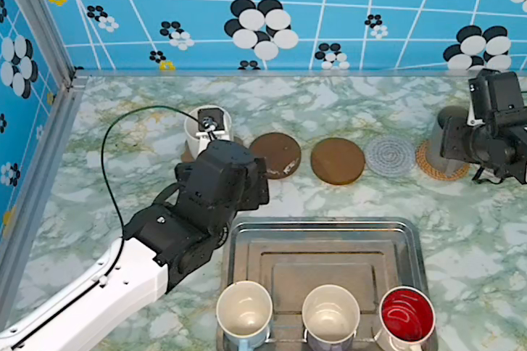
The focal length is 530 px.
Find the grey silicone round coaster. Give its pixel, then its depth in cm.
(388, 156), 107.5 cm
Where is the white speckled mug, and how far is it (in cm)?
(202, 125), 67.3 cm
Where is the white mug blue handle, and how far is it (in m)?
(244, 311), 0.869 m
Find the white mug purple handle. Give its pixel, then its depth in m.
(330, 315), 0.870 m
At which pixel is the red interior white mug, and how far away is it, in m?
(407, 315), 0.859 m
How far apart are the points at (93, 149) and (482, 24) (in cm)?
87.0
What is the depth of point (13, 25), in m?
1.06
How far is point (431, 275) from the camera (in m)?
0.93
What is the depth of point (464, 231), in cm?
97.6
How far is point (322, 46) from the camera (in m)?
1.22
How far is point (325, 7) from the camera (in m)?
1.14
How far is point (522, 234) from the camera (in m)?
0.97
